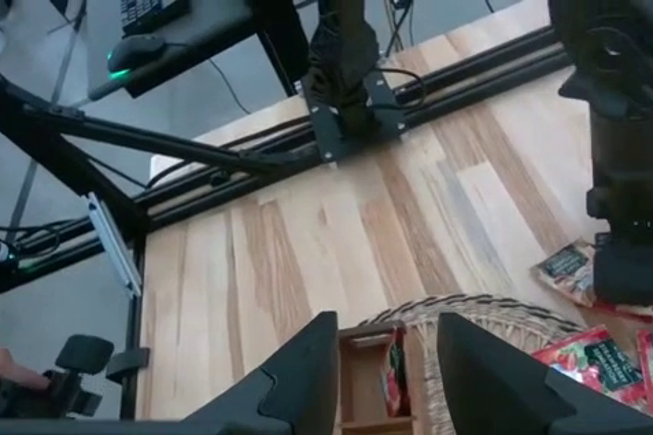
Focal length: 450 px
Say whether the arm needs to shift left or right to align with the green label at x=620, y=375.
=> right
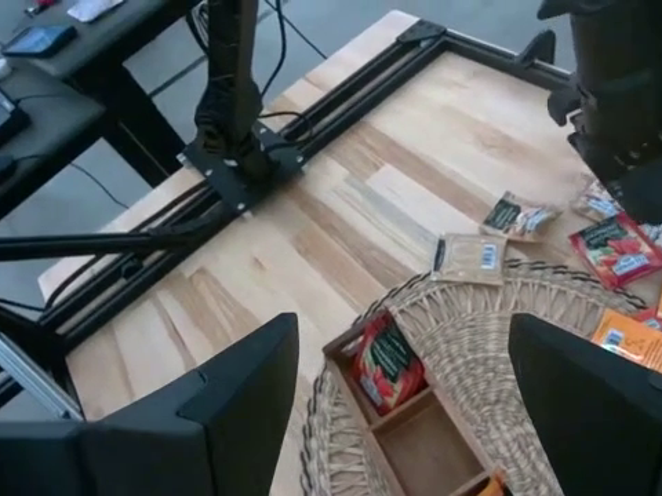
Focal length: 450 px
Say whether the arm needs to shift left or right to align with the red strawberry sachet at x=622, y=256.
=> right
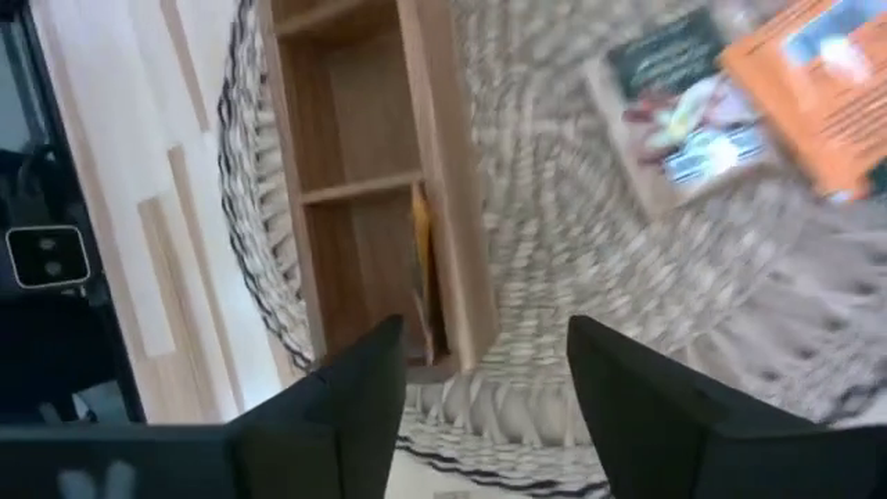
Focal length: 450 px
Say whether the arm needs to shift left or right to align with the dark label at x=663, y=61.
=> right
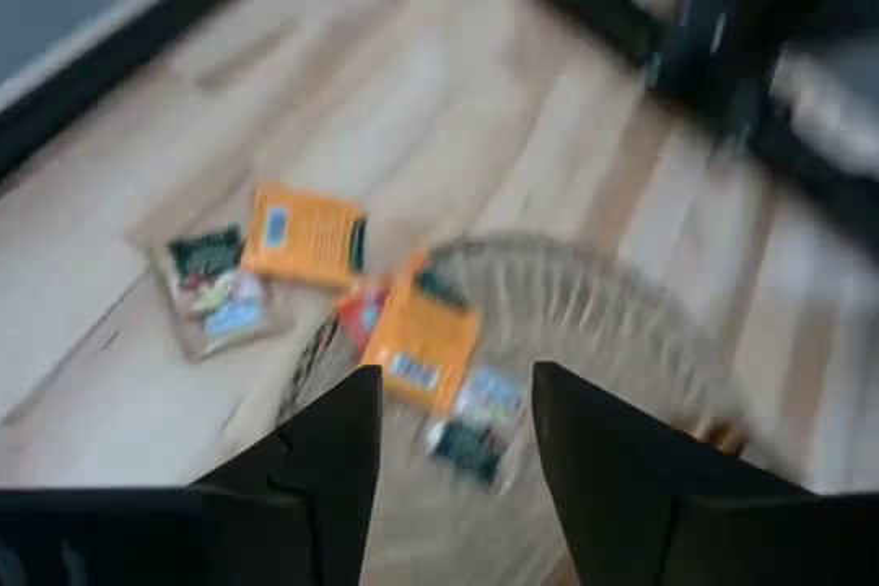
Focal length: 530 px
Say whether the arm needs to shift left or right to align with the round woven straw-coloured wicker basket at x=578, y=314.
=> right
